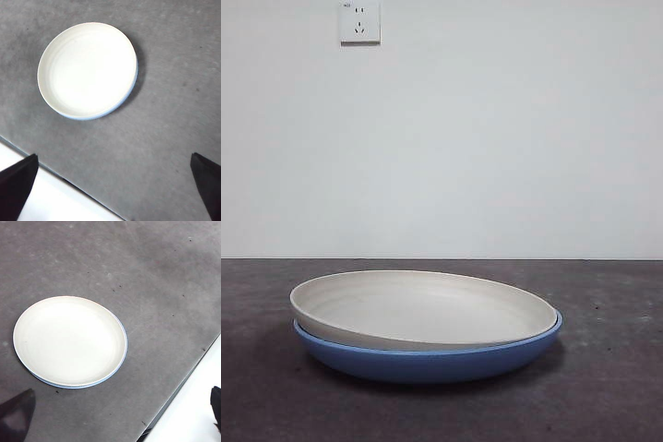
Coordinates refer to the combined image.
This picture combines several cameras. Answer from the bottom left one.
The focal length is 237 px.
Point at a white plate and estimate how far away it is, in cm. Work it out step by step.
Location: (69, 339)
Opposite edges: (12, 337), (127, 347)
Size in pixels = sqrt((127 - 12)^2 + (347 - 337)^2) = 115 px
True size: about 21.3 cm
Depth = focal length * true size / size in pixels = 237 * 21.3 / 115 = 43.9 cm
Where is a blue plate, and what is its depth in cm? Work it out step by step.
Location: (79, 386)
Opposite edges: (12, 338), (127, 346)
Size in pixels = sqrt((127 - 12)^2 + (346 - 338)^2) = 115 px
True size: about 21.3 cm
Depth = focal length * true size / size in pixels = 237 * 21.3 / 115 = 43.9 cm
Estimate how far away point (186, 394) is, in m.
0.46
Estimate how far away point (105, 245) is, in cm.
66.7
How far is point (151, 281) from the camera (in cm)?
61.9
